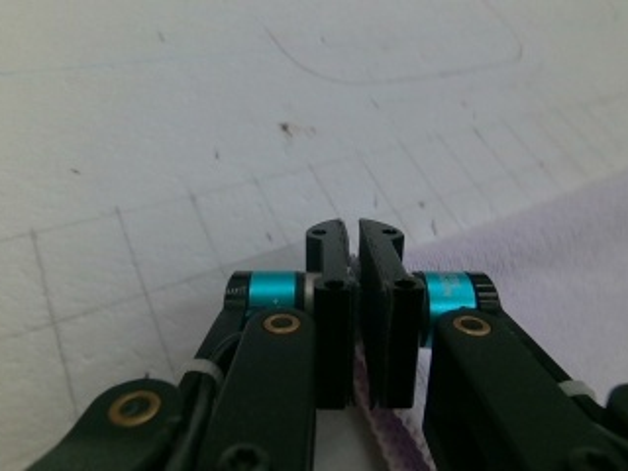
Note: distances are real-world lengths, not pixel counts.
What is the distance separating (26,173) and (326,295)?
8.7 centimetres

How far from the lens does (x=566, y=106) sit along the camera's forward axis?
20.6 centimetres

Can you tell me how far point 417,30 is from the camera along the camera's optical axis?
20.5cm

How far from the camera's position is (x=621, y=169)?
7.50 inches

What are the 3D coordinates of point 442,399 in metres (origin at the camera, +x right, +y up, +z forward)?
(0.021, -0.027, 0.069)

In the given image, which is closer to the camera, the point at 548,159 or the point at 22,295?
the point at 22,295

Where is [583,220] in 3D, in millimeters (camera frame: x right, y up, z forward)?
(102, 6, 162)

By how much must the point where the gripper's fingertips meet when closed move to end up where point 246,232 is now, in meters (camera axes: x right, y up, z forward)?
(-0.027, 0.008, 0.004)

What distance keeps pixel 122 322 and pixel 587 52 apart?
28.2 cm

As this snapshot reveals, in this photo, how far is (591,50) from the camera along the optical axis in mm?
250

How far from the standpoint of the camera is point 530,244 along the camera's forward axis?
0.148m

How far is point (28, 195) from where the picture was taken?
10.6 cm

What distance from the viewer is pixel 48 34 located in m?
0.136

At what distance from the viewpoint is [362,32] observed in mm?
190

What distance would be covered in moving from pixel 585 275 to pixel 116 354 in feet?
0.489

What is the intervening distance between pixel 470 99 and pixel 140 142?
5.41 inches

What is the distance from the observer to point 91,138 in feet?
0.394

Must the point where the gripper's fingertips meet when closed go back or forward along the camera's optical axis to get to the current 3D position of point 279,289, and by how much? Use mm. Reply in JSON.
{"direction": "back", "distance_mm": 33}

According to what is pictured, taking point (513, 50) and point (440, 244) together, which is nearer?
point (440, 244)

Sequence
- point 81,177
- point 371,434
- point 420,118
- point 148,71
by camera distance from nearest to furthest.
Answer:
point 371,434, point 81,177, point 148,71, point 420,118

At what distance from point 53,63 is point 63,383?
0.327 ft

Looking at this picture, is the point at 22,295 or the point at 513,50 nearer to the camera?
the point at 22,295

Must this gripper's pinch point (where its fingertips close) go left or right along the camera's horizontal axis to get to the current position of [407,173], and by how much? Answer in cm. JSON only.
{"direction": "right", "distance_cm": 2.4}

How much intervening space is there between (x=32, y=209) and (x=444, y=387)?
10.2cm

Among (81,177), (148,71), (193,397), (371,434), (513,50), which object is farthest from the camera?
(513,50)

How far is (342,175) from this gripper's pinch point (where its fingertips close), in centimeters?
3.8

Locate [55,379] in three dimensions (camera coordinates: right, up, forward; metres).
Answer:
(-0.053, -0.030, 0.087)
